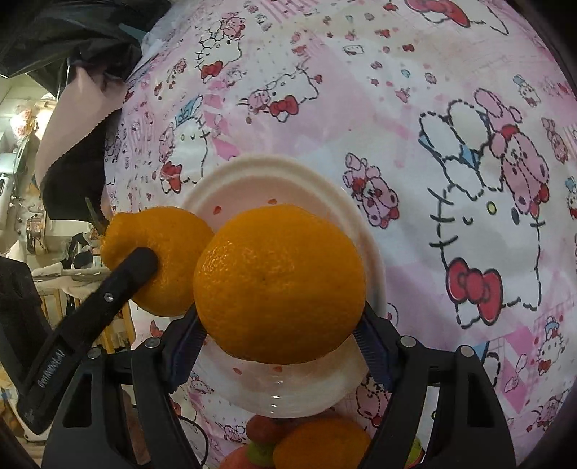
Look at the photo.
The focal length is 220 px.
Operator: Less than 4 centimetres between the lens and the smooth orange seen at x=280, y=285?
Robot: No.
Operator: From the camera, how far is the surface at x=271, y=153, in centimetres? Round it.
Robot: 16 centimetres.
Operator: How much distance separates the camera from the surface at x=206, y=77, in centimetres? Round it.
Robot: 22 centimetres.
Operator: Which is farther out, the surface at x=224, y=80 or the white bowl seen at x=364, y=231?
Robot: The surface at x=224, y=80.
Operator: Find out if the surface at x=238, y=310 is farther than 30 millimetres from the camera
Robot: Yes.
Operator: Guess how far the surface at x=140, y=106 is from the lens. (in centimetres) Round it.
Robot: 31 centimetres.
